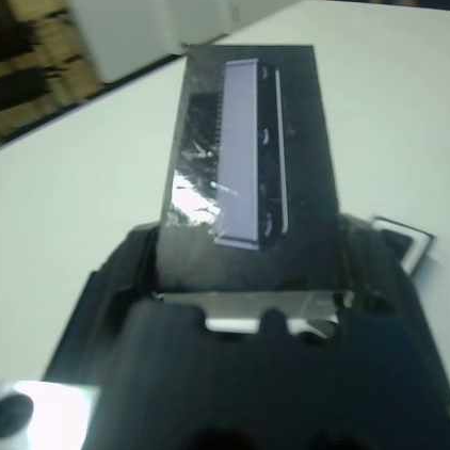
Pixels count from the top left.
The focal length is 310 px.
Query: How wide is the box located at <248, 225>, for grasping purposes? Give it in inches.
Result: Roughly 2.1 in
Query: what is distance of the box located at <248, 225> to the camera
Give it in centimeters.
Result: Roughly 9.2 cm
